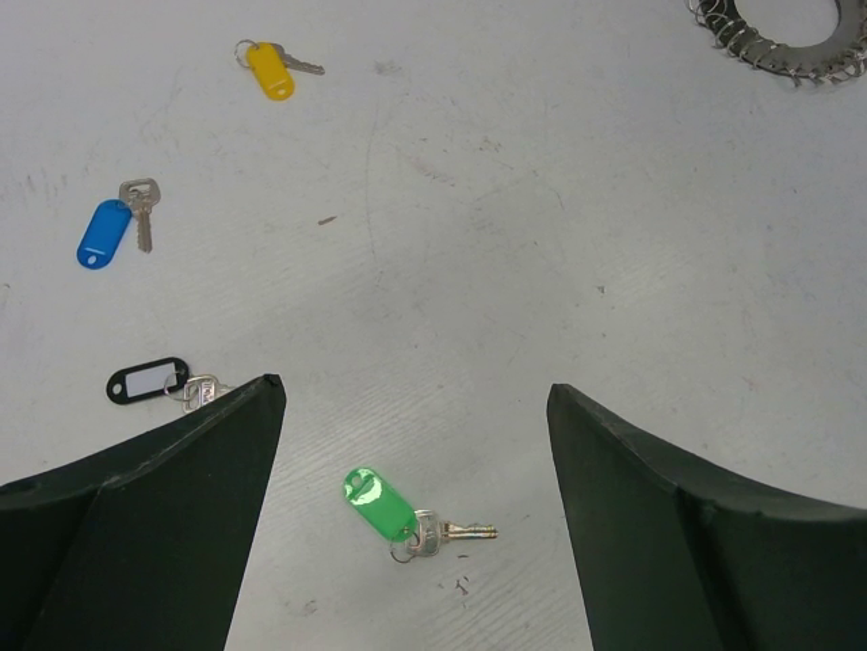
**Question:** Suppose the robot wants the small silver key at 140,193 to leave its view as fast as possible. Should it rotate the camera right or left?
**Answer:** right

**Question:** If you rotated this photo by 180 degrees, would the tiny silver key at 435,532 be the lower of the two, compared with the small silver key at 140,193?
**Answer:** no

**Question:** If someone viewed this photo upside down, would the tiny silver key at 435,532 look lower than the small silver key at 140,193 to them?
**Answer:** no

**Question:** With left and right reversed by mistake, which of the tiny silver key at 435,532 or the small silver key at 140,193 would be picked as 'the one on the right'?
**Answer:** the small silver key

